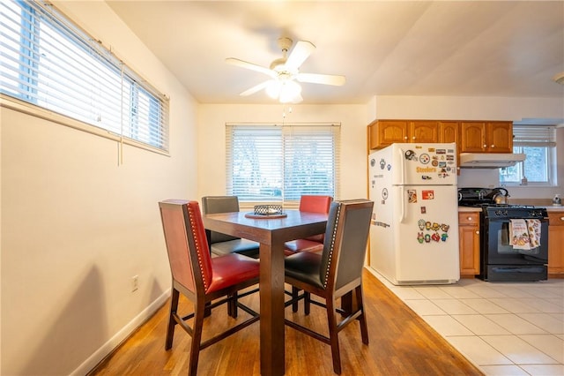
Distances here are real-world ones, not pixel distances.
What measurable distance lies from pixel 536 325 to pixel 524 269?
1188 mm

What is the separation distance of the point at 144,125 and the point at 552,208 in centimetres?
475

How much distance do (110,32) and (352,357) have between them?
2.82 meters

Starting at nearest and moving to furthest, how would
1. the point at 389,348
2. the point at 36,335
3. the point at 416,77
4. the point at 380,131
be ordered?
1. the point at 36,335
2. the point at 389,348
3. the point at 416,77
4. the point at 380,131

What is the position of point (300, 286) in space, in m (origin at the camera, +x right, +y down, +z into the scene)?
(0.12, 0.65, 1.46)

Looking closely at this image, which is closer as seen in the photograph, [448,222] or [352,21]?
[352,21]

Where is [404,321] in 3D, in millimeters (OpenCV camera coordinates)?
(1036, 1125, 1866)

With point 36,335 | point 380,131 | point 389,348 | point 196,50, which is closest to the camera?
point 36,335

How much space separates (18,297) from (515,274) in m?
4.35

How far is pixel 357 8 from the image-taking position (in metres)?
1.56

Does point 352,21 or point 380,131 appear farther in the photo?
point 380,131

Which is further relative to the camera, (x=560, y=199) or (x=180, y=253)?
(x=560, y=199)

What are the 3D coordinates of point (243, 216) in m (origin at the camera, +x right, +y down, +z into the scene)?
(-0.32, 0.24, 1.84)

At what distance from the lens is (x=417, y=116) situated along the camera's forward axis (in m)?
3.10

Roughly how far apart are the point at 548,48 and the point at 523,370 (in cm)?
265

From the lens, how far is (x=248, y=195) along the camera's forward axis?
3398 millimetres

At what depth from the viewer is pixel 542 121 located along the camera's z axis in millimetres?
3289

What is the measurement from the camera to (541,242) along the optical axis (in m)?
2.66

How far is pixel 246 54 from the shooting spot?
6.91 ft

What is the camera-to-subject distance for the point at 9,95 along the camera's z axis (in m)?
0.95

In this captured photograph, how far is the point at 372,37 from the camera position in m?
1.87

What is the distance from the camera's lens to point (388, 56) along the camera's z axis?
2160mm

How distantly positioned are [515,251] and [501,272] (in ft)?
0.98
